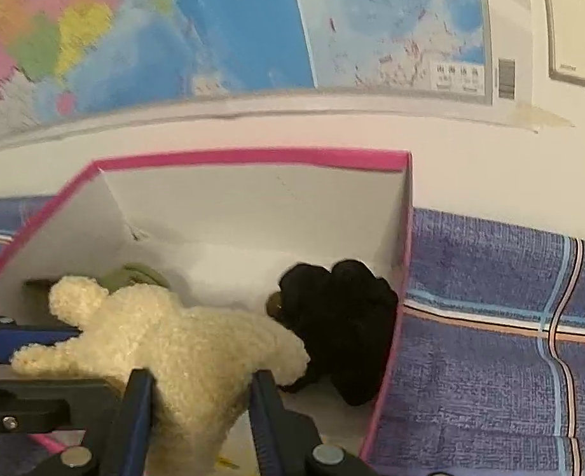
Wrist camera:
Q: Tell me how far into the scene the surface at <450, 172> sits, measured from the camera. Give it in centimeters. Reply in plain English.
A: The surface at <450, 172> lies at roughly 28.5 centimeters from the camera.
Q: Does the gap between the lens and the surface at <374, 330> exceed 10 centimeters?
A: Yes
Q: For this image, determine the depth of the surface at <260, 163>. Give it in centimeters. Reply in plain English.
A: The z-distance from the camera to the surface at <260, 163> is 29.7 centimeters.
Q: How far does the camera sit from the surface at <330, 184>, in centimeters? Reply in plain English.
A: The surface at <330, 184> sits 29.2 centimeters from the camera.
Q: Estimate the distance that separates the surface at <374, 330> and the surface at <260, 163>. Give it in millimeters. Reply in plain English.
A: The straight-line distance between the surface at <374, 330> and the surface at <260, 163> is 152 millimeters.
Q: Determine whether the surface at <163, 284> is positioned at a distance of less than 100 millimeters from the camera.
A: No
